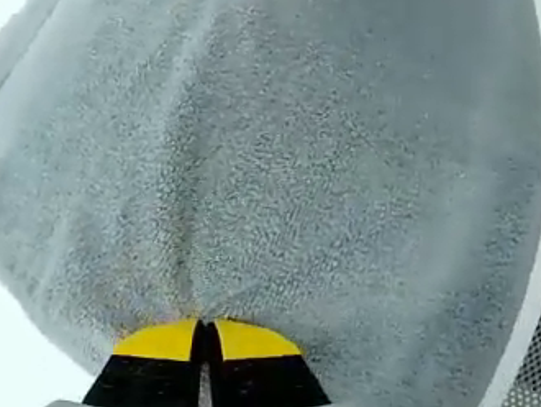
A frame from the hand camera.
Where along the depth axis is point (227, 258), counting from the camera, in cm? 13 cm
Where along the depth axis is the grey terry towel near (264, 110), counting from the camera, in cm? 14 cm
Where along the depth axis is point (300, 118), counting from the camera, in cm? 14 cm
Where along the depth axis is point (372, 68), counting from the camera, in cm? 15 cm
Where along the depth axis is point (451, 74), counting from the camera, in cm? 14 cm
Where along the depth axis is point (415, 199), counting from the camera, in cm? 13 cm
